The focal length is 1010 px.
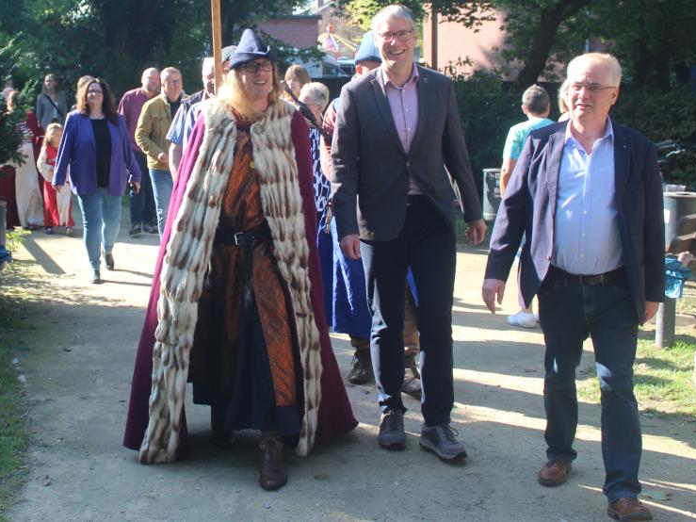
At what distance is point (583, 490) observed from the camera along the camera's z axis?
445cm

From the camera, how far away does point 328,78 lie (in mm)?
22374

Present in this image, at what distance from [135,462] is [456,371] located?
7.92ft

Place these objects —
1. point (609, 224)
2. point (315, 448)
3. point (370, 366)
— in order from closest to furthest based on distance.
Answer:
1. point (609, 224)
2. point (315, 448)
3. point (370, 366)

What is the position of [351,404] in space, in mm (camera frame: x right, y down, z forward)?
(21, 815, 5731)

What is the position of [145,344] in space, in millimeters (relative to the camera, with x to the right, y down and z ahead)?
(-941, 387, 4660)

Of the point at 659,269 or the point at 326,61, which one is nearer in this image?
the point at 659,269

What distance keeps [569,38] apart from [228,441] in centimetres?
1501

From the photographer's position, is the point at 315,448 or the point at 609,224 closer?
the point at 609,224

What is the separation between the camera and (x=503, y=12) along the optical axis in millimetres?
22580

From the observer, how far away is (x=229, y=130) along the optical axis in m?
4.51

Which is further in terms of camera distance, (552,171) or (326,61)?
(326,61)

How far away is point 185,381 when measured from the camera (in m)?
4.58

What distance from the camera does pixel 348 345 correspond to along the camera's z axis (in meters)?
7.13

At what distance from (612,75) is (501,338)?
11.3 ft

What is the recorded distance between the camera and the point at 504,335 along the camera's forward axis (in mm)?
7328

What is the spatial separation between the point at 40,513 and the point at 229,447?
1.07 meters

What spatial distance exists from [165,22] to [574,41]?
7995mm

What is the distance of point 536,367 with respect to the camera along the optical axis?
650cm

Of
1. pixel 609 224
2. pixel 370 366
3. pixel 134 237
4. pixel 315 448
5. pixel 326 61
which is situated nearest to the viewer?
pixel 609 224

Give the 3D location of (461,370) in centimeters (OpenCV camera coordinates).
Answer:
(73, 70, 648)

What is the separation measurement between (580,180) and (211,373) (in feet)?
6.41

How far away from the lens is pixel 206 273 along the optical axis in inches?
182
